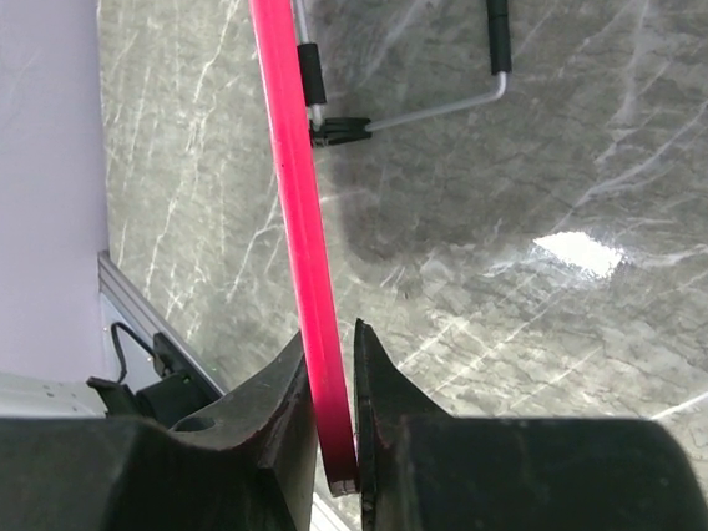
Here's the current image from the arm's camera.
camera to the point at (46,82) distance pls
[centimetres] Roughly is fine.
around 60 centimetres

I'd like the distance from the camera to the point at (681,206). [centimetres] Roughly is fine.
around 22 centimetres

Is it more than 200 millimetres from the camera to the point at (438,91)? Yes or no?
yes

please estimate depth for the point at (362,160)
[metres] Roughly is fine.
around 0.34 metres

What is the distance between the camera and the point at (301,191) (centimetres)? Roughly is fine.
around 10 centimetres

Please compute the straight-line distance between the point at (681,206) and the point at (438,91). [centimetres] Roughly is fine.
around 14 centimetres

